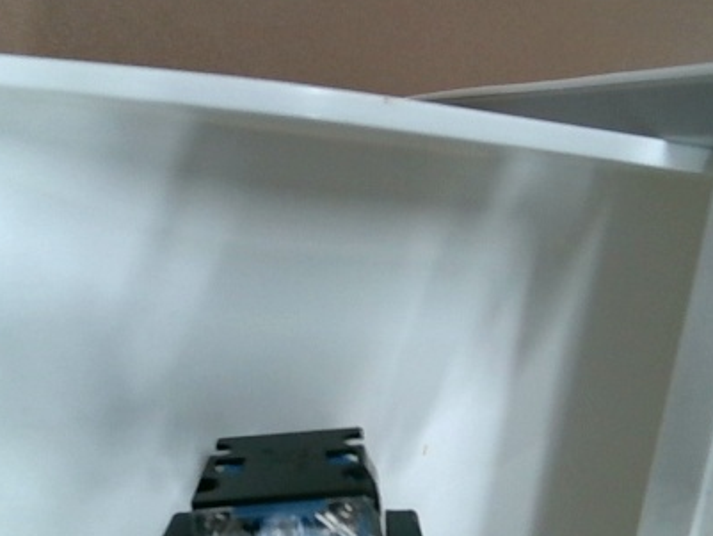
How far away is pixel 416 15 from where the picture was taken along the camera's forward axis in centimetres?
25.0

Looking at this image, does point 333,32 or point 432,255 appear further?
point 333,32

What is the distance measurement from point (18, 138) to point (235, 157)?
5.8cm

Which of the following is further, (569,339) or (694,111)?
(569,339)

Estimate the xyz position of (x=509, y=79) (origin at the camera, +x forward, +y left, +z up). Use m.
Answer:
(0.268, -0.059, 0.072)

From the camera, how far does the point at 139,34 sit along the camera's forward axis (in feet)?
0.71

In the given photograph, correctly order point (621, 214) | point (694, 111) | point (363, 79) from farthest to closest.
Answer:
1. point (363, 79)
2. point (621, 214)
3. point (694, 111)

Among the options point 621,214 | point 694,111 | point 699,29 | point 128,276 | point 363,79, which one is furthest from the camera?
point 699,29

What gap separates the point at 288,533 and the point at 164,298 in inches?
3.21

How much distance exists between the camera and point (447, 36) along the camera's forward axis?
0.26m

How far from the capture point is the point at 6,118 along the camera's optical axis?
15.0 cm

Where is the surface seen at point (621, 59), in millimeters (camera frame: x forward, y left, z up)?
(283, -107, 84)

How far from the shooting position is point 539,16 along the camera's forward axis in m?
0.27

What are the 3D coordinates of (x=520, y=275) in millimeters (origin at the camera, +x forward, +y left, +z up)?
(210, -50, -2)

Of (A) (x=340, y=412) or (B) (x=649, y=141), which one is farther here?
(A) (x=340, y=412)

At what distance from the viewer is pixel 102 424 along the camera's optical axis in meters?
0.18

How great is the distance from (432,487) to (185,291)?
105 mm

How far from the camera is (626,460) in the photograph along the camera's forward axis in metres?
0.21

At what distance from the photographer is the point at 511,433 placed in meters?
0.22

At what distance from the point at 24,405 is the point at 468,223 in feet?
0.44

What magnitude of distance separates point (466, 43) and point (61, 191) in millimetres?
160

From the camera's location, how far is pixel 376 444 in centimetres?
22.3

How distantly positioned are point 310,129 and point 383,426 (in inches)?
3.81
